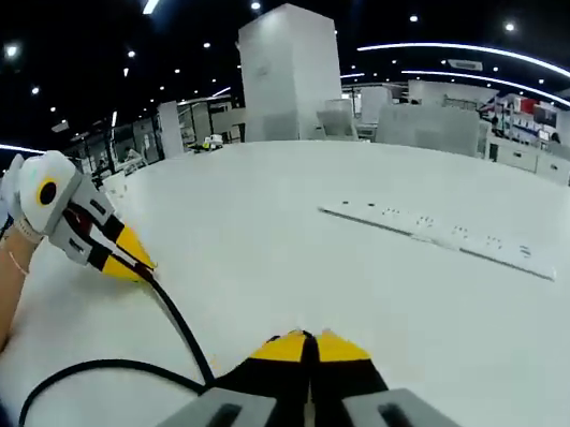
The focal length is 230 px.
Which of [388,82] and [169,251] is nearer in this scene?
[169,251]

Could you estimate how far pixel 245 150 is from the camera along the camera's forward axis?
0.99 m

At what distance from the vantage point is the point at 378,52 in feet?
12.74

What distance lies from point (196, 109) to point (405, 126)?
6.46 metres

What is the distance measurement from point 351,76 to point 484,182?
19.554 feet

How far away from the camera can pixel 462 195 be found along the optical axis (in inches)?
10.90

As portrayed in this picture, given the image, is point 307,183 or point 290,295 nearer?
point 290,295

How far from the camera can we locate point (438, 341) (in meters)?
0.10

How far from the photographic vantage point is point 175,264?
218mm

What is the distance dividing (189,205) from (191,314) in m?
0.28

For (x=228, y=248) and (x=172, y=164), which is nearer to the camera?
(x=228, y=248)

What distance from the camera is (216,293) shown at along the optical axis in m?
0.17

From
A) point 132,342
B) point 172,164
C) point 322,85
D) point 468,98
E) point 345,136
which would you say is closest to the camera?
point 132,342

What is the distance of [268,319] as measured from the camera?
0.461ft

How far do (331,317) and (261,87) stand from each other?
124.28 inches

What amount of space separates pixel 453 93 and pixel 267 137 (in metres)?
4.87

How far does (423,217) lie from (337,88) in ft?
10.94

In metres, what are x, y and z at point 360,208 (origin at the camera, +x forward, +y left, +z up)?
(0.274, -0.095, 0.007)

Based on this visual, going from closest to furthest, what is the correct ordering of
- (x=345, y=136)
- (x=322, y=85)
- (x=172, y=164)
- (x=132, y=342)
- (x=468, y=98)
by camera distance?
(x=132, y=342)
(x=172, y=164)
(x=345, y=136)
(x=322, y=85)
(x=468, y=98)

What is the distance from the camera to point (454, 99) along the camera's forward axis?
3941 mm

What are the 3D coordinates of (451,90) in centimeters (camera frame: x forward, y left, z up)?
(387.5, -401.9, 320.6)

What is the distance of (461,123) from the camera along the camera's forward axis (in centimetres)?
56.3

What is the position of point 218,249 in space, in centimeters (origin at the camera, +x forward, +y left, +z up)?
(23.6, 7.3, -3.8)
